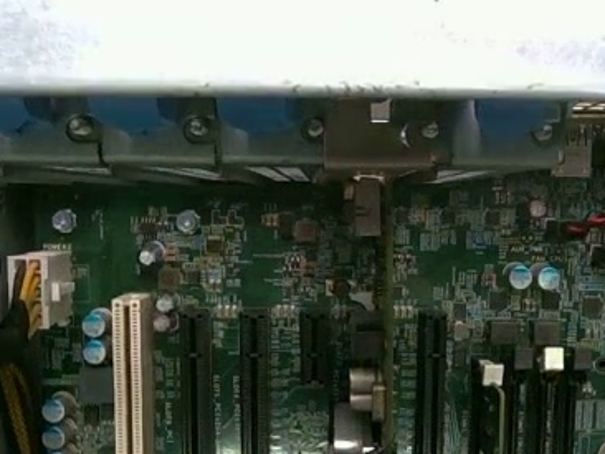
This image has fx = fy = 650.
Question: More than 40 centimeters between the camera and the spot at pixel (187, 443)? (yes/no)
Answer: no

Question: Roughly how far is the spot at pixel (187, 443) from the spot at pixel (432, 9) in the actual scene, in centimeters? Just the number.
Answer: 19.1

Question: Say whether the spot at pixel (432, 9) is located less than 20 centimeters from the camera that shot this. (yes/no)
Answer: yes

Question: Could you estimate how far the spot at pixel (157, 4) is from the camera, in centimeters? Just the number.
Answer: 7.6

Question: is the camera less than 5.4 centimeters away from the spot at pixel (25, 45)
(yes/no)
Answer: no

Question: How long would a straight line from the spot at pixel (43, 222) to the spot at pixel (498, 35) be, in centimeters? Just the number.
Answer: 19.2

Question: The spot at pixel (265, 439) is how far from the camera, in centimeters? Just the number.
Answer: 22.8

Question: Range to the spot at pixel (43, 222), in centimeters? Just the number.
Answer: 23.0

